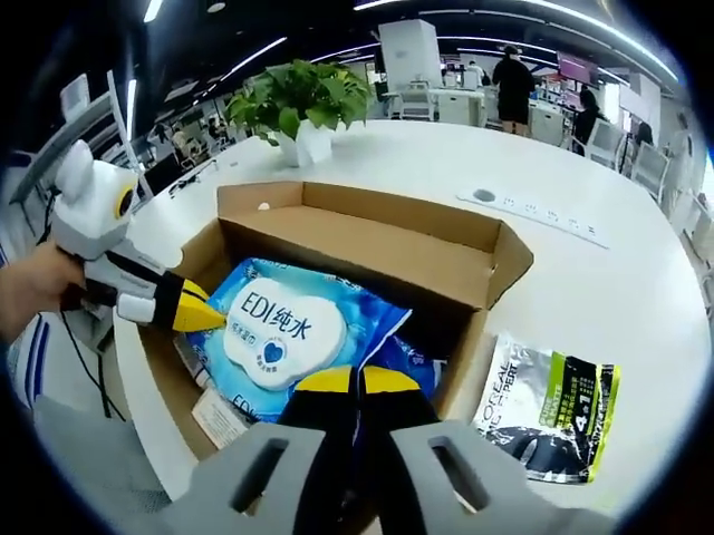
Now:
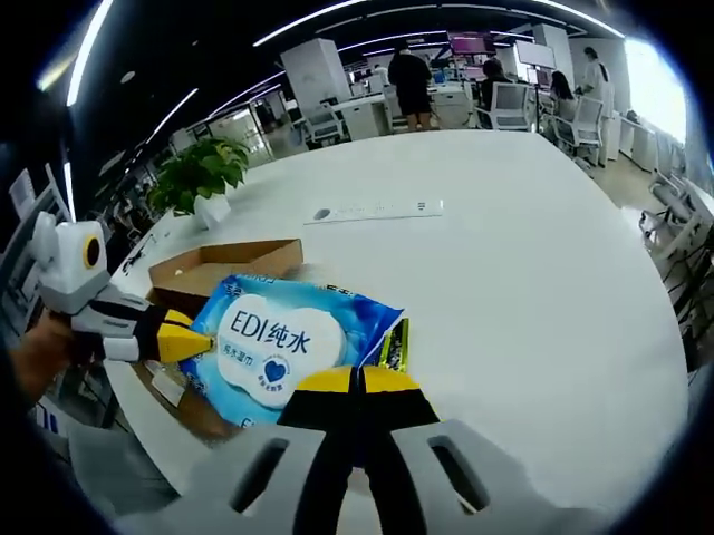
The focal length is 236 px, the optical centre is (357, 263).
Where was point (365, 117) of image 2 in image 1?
[459, 110]
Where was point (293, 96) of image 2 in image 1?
[384, 69]
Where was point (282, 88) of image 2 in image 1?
[374, 59]
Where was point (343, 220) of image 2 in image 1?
[515, 212]
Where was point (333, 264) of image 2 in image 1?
hidden
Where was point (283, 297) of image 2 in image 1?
moved
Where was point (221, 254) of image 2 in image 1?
[342, 200]
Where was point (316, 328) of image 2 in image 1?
moved
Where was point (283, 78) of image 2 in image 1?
[377, 50]
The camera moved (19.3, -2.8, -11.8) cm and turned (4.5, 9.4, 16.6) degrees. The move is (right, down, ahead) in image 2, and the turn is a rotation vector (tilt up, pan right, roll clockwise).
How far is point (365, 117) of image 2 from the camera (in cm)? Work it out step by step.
Match in image 1: (459, 110)
Lens distortion: too large to triangulate
Estimated depth ~ 256.7 cm
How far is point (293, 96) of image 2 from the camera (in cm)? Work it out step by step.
Match in image 1: (384, 69)
Lens distortion: too large to triangulate
Estimated depth ~ 440.1 cm
